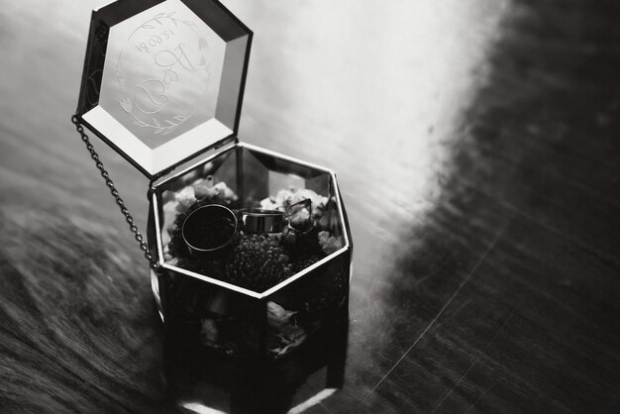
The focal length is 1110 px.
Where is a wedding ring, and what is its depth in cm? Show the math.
Location: (261, 221)
Opposite edges: (241, 220), (282, 221)
Apparent size = sqrt((282 - 241)^2 + (221 - 220)^2) = 41 px
True size ≈ 1.6 cm
Depth = focal length * true size / apparent size = 1110 * 1.6 / 41 = 43.3 cm
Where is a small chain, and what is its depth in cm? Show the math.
Location: (115, 192)
Opposite edges: (73, 115), (156, 267)
Apparent size = sqrt((156 - 73)^2 + (267 - 115)^2) = 173 px
True size ≈ 6.8 cm
Depth = focal length * true size / apparent size = 1110 * 6.8 / 173 = 43.6 cm
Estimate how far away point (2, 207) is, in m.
0.481
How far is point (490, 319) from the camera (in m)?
0.442
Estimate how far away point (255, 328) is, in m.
0.408
